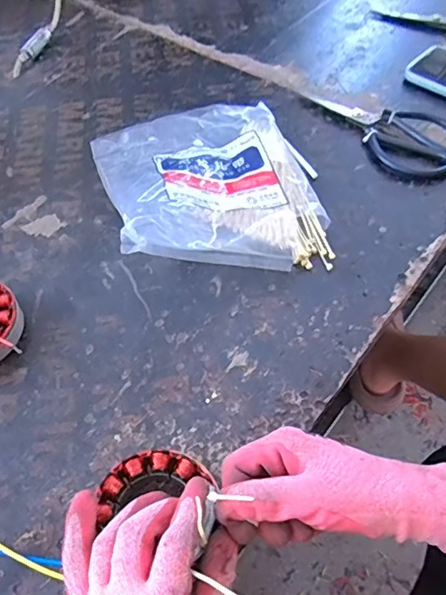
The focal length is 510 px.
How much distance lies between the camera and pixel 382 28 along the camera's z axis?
2.378 ft

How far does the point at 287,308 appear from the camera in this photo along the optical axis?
451 millimetres

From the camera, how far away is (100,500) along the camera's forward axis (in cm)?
32.7

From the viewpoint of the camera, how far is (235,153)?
0.548 m

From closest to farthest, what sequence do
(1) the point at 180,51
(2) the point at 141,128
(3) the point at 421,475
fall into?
1. (3) the point at 421,475
2. (2) the point at 141,128
3. (1) the point at 180,51

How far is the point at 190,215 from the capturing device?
1.484 ft

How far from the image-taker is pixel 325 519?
0.281 metres

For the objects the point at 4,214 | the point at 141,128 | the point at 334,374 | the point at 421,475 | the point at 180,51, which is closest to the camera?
the point at 421,475

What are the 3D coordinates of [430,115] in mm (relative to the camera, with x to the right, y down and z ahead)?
(229, -200, 596)

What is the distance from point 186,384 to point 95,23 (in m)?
0.581

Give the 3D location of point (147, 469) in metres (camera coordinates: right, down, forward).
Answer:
(-0.052, 0.119, 0.340)

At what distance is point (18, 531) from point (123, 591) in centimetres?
12.4

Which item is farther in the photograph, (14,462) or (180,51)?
(180,51)

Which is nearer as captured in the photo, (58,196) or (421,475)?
(421,475)

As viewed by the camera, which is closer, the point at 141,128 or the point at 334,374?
the point at 334,374

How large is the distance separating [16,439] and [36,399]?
3.5cm

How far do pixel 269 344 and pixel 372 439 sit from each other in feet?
2.030

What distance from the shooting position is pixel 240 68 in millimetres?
668

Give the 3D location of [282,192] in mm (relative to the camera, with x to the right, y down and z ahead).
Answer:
(57, -101, 504)

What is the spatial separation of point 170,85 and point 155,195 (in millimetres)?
261

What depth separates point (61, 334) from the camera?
0.433 meters

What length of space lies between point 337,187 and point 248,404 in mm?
261

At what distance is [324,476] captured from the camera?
0.289 metres
